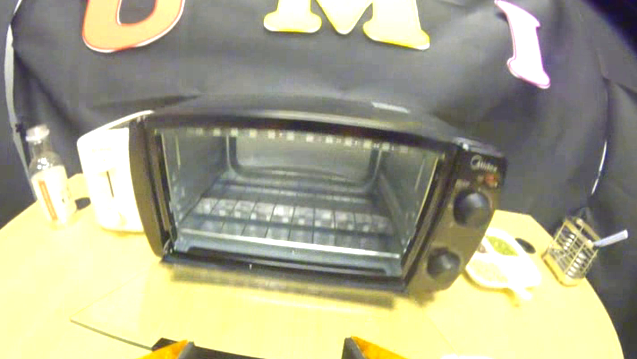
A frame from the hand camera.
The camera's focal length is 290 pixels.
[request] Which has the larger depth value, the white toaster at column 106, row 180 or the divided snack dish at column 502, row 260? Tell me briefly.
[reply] The divided snack dish sits farther back.
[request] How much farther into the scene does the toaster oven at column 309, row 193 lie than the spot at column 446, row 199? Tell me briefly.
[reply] Roughly 18.8 cm farther from the camera.
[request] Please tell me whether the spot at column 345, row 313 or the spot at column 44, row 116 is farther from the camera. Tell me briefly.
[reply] The spot at column 44, row 116 is further away.
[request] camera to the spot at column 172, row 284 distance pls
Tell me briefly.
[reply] That's 26.6 cm.
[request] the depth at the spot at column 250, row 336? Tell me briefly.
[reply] 21.8 cm, roughly.
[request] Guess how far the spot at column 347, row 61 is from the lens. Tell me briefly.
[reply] I'd estimate 56.0 cm.
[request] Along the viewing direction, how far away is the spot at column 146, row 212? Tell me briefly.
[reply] Around 24.7 cm.
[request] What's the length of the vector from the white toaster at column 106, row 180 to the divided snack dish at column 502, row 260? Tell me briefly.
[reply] The distance is about 57.6 cm.
